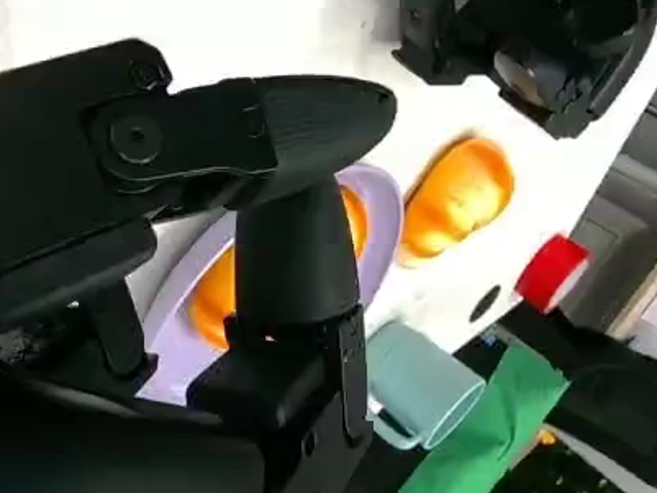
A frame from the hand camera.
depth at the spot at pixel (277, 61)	28.1 cm
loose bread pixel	(457, 199)
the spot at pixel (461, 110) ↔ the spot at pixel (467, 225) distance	7.7 cm
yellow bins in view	false
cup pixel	(423, 387)
